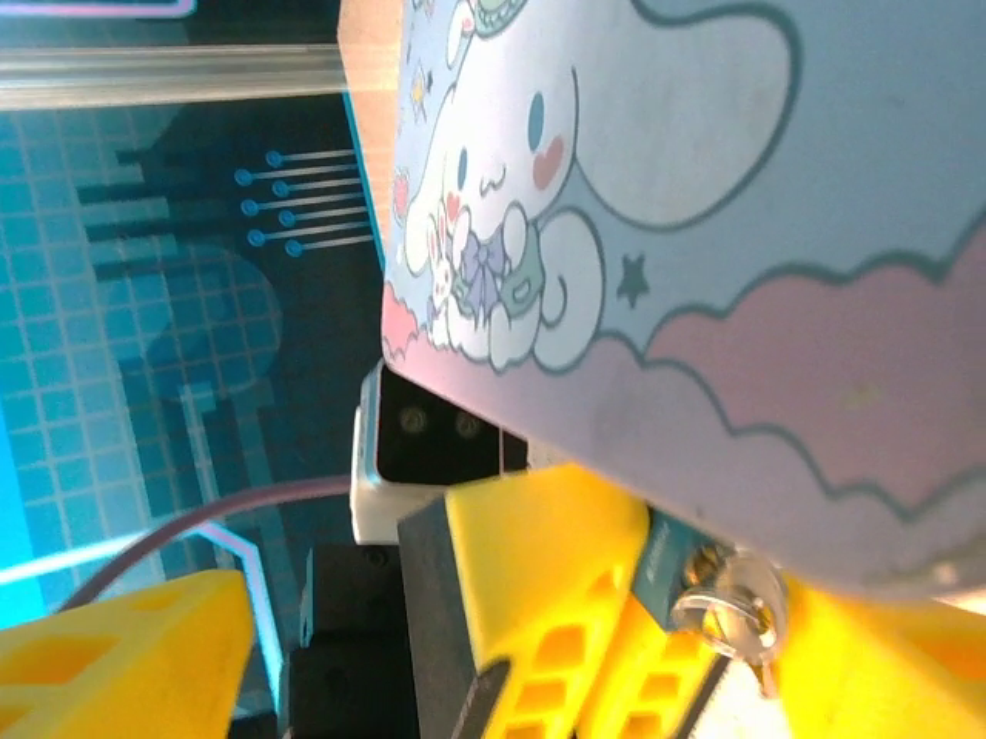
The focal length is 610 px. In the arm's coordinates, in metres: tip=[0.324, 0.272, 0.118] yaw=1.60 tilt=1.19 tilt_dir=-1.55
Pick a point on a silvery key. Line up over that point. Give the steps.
Silvery key: pixel (743, 611)
Going straight down, the gripper lands at: (544, 587)
Offset right in the picture ≈ 0.018 m
Offset up in the picture ≈ 0.002 m
Picture right, in the arm's axes = (cos(yaw), sin(yaw)) = (cos(1.60), sin(1.60)) = (-0.029, 1.000)
Picture up, in the arm's axes = (-sin(yaw), cos(yaw)) = (-1.000, -0.029)
Move = offset right × picture right + offset up × picture up = 0.018 × (-0.029, 1.000) + 0.002 × (-1.000, -0.029) = (-0.003, 0.018) m
Target = tip + move = (0.324, 0.272) + (-0.003, 0.018) = (0.321, 0.290) m
Length of the move = √((-0.003)² + 0.018²) = 0.018 m
Lined up to begin with (within 0.02 m)? 0.018 < 0.02, so yes
